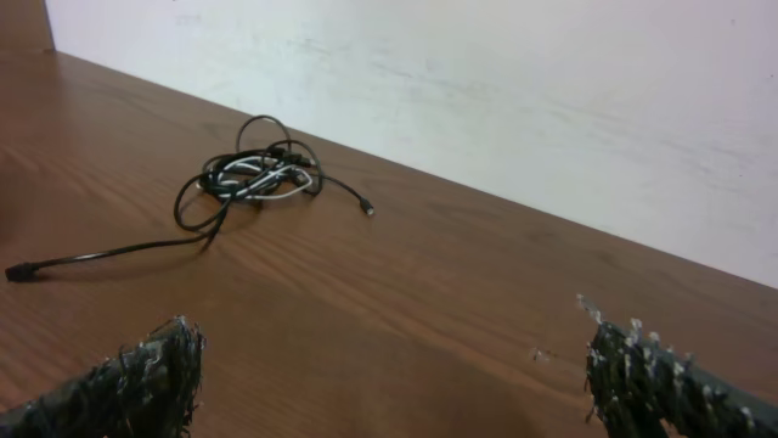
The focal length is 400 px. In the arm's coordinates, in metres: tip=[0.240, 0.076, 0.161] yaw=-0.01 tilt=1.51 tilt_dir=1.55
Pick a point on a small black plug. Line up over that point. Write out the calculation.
Small black plug: at (20, 273)
Spot straight below the gripper: below the image
Error right in the image ≈ -0.271 m
Error up in the image ≈ 0.183 m
Image right, in the arm's axes = (cos(yaw), sin(yaw)) = (cos(-0.01), sin(-0.01)) = (1.000, -0.010)
Image up, in the arm's axes = (-sin(yaw), cos(yaw)) = (0.010, 1.000)
Move = error right × image right + error up × image up = -0.271 × (1.000, -0.010) + 0.183 × (0.010, 1.000) = (-0.269, 0.186) m
Target = tip + move = (0.240, 0.076) + (-0.269, 0.186) = (-0.029, 0.262) m
Length of the move = √((-0.269)² + 0.186²) = 0.327 m
Lined up before the move (within 0.02 m)? 0.327 ≥ 0.02, so no
